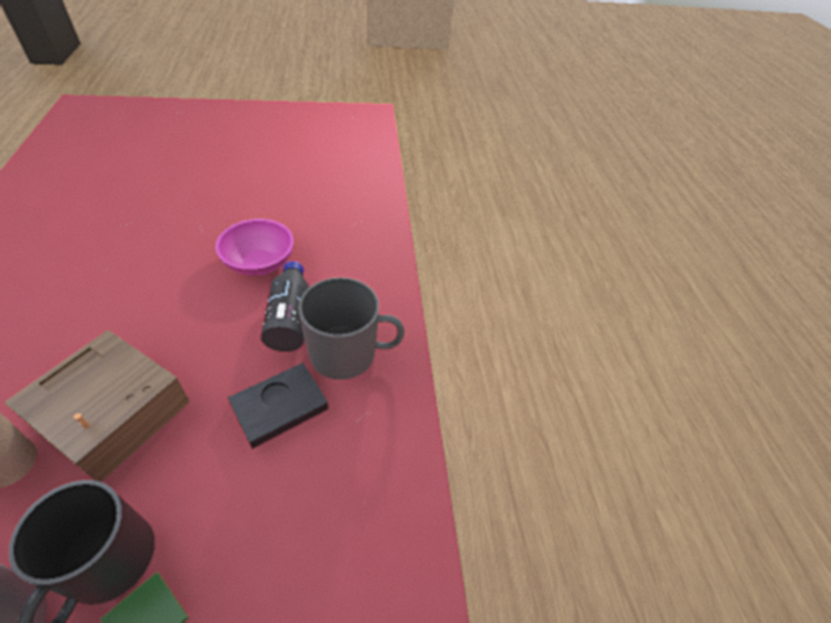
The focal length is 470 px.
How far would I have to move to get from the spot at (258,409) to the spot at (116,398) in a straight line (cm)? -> 14.8 cm.
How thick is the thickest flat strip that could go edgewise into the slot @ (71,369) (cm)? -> 2.4 cm.
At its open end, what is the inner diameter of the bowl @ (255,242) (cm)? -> 10.5 cm.
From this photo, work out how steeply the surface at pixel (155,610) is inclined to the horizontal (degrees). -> 0 deg.
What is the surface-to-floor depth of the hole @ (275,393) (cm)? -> 0.7 cm.
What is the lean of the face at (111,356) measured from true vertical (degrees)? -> 89 deg.
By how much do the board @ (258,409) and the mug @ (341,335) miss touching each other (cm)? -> 1.0 cm.
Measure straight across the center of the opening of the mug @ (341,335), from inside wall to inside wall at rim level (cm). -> 9.0 cm.
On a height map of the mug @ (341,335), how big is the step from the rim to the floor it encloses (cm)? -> 9.2 cm.
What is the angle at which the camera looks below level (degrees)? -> 49 deg.
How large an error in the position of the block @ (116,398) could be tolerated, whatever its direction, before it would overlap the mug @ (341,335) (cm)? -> 14.8 cm.
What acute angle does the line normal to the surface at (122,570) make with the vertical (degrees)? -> 90 deg.
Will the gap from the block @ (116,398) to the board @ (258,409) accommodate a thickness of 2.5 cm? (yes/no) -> Yes.
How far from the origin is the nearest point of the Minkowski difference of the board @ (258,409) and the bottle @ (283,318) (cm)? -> 2.9 cm.
